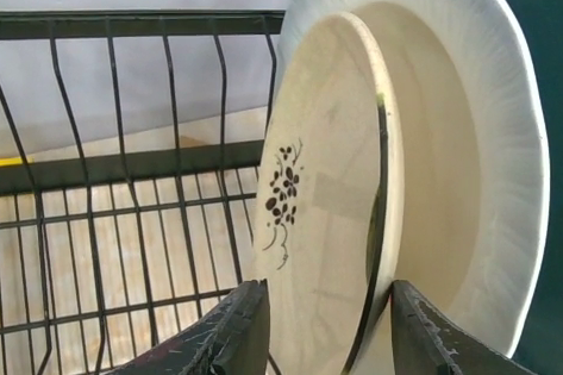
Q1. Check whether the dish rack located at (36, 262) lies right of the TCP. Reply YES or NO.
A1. NO

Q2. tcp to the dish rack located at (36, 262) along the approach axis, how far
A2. 156 millimetres ahead.

